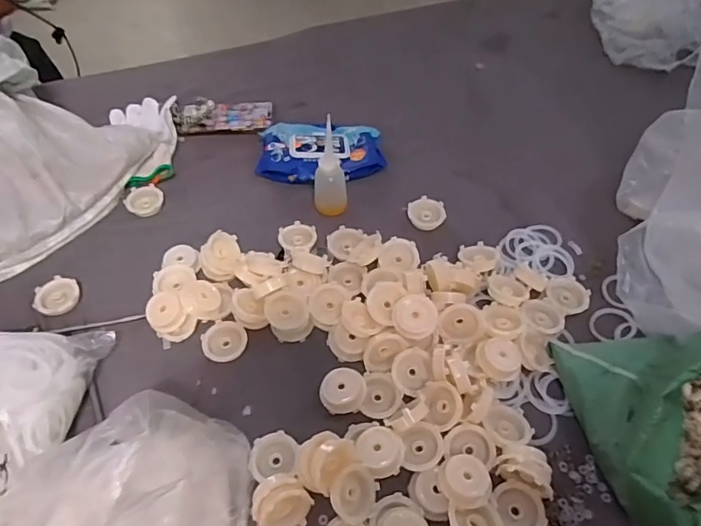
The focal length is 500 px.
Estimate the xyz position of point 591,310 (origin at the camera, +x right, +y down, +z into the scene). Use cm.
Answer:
(31.4, 6.2, 64.8)

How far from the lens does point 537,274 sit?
661 mm

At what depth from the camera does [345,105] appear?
3.447ft

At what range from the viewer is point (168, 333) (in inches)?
24.43

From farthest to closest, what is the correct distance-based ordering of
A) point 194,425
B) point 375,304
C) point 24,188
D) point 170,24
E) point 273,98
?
point 170,24 → point 273,98 → point 24,188 → point 375,304 → point 194,425

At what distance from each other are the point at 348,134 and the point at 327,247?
0.751 ft

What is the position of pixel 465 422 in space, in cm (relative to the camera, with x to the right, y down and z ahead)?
(12.8, 17.6, 54.9)

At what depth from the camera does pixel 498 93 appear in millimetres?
974

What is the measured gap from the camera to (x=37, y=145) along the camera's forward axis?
2.388 ft

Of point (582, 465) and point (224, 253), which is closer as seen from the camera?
point (582, 465)

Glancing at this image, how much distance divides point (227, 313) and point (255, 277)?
0.204 feet

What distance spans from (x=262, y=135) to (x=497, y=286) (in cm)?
45.1

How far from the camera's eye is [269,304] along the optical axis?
0.618 metres

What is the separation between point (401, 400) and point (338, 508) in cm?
14.5

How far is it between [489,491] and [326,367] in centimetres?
22.7

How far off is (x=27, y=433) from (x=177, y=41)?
210.1 cm

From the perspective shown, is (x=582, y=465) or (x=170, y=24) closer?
(x=582, y=465)

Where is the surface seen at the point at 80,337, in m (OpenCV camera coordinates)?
(-0.321, 0.089, 0.591)

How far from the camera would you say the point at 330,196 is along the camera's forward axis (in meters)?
0.740

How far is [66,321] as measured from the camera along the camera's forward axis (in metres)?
0.645

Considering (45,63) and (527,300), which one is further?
(45,63)

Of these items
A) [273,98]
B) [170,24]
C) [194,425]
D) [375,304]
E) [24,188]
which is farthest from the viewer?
[170,24]

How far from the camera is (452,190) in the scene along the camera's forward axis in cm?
81.2
